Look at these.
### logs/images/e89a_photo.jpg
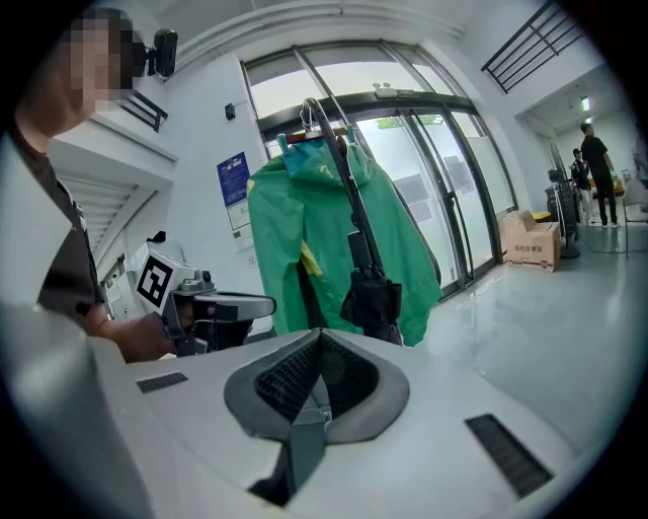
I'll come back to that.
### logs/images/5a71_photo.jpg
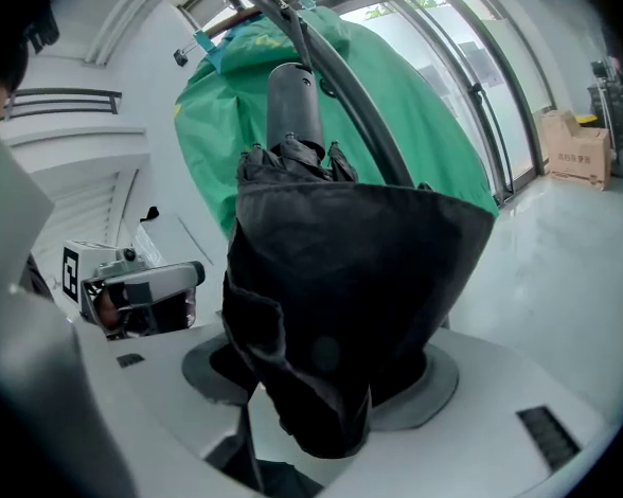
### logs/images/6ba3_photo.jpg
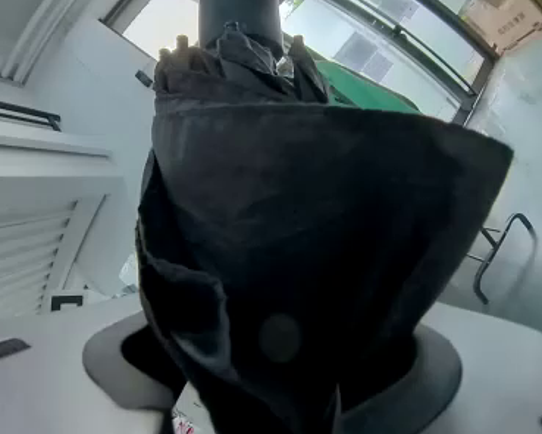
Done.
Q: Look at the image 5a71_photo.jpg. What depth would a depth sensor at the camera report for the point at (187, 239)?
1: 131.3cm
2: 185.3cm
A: 1
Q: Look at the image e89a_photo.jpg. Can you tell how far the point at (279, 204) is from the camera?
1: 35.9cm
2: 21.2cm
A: 1
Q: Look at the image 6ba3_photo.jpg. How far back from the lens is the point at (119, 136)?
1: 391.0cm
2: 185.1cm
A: 2
